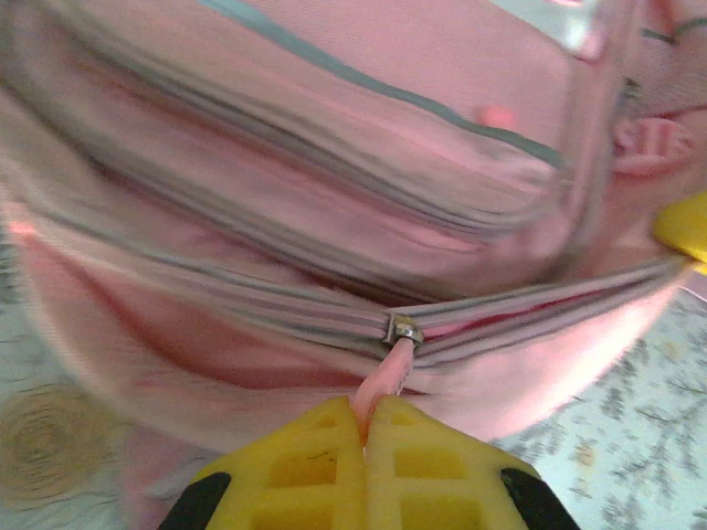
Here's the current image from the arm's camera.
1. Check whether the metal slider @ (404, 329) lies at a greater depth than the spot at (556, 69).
No.
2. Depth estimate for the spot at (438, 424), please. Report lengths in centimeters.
7.8 cm.
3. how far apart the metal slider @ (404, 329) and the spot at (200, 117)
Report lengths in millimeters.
106 mm.
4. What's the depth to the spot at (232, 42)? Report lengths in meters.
0.168 m.
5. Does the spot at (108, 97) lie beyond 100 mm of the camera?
Yes.
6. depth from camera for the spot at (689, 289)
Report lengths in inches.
11.1 in.
